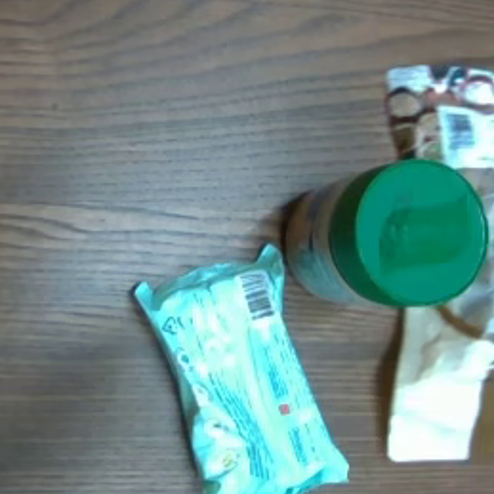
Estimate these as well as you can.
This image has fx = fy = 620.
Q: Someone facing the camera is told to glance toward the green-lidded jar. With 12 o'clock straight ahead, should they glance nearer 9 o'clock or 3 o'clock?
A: 9 o'clock
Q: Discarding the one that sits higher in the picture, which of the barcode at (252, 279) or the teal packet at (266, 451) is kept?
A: The teal packet
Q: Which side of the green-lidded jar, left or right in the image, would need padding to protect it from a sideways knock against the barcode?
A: Left
